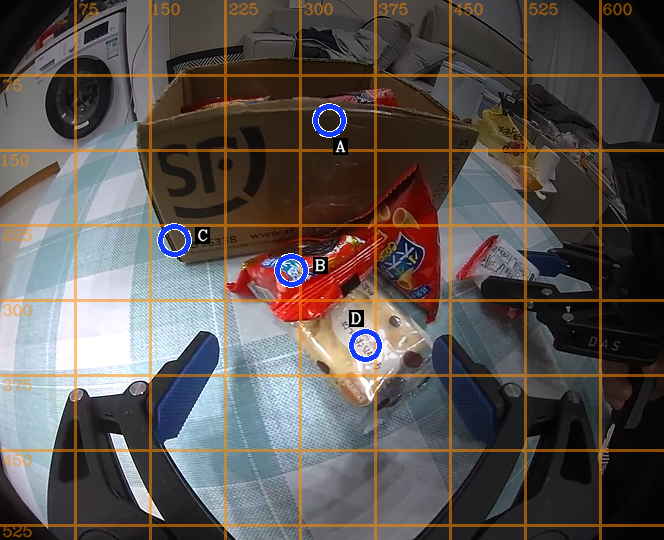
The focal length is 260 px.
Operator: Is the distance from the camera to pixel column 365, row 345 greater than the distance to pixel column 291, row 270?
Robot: Yes
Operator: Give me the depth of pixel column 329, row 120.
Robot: Around 13.1 cm
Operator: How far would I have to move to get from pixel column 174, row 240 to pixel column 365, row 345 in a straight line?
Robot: Around 15.7 cm
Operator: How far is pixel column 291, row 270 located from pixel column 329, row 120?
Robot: Around 8.8 cm
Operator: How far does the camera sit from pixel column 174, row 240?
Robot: Around 16.9 cm
